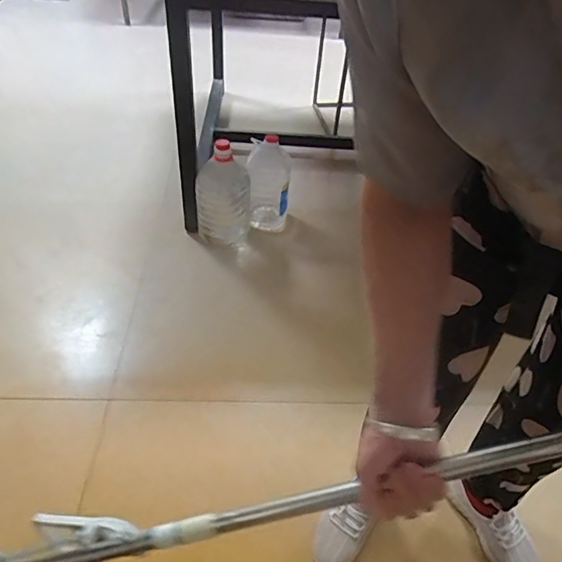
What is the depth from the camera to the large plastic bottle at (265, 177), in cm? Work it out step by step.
Edge pixels: (267, 134), (267, 231)
True span parallel to the image plane ≈ 32.0 cm
Apparent span = 231 - 134 = 97 px
Focal length ≈ 480 px
Depth = focal length * true span / apparent span = 480 * 32.0 / 97 = 158.4 cm
